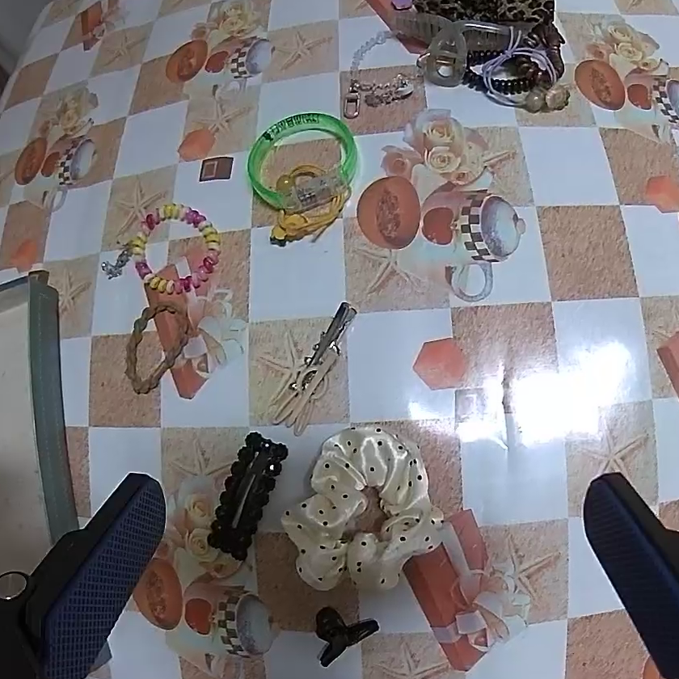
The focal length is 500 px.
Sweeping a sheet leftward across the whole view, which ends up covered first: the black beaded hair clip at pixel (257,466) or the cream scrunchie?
the cream scrunchie
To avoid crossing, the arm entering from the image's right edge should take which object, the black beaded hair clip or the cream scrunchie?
the cream scrunchie
